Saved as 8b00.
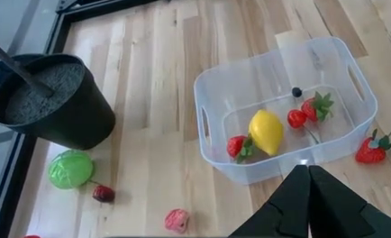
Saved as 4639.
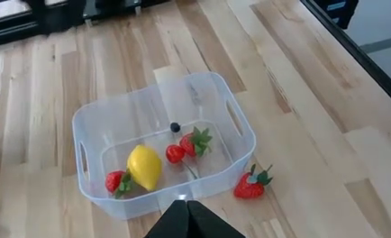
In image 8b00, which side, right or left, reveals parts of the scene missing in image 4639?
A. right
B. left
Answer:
B
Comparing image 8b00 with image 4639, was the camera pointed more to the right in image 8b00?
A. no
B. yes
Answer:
A
